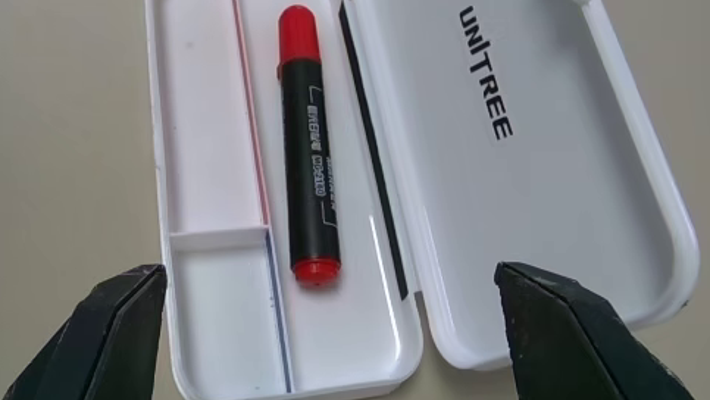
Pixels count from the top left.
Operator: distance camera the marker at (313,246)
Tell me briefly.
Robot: The estimated depth of the marker at (313,246) from the camera is 20.6 cm.
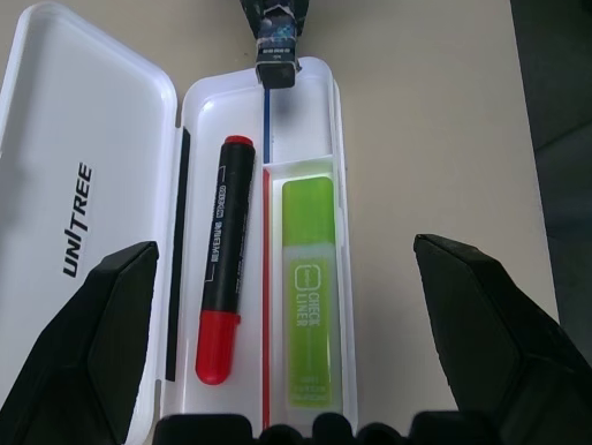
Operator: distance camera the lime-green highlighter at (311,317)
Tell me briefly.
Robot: The estimated depth of the lime-green highlighter at (311,317) from the camera is 21.6 cm.
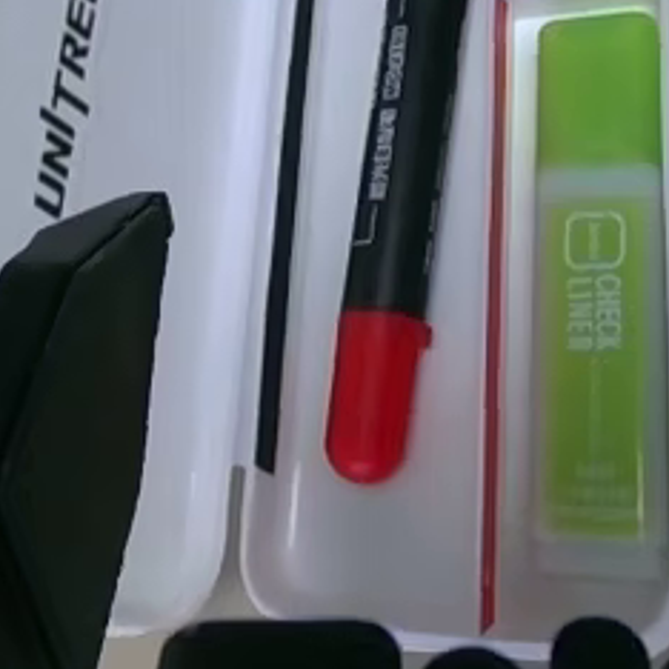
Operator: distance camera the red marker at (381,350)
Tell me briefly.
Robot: The estimated depth of the red marker at (381,350) from the camera is 23.3 cm.
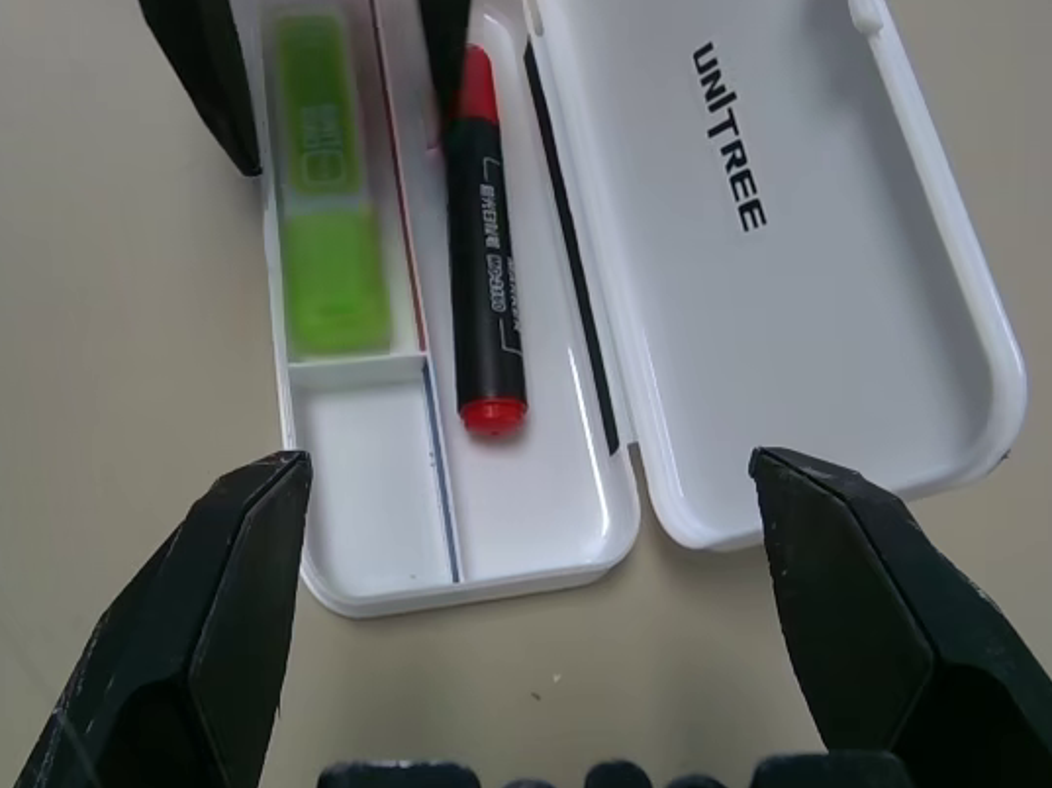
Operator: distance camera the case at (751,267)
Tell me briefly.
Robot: The estimated depth of the case at (751,267) from the camera is 18.1 cm.
